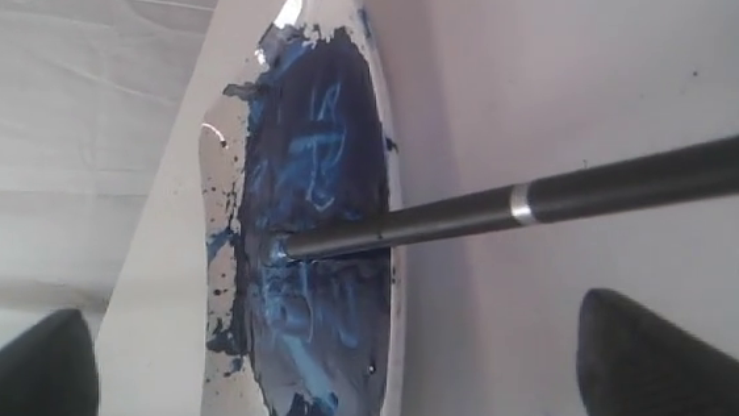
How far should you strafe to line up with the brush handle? Right: 55 mm
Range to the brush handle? 97 mm
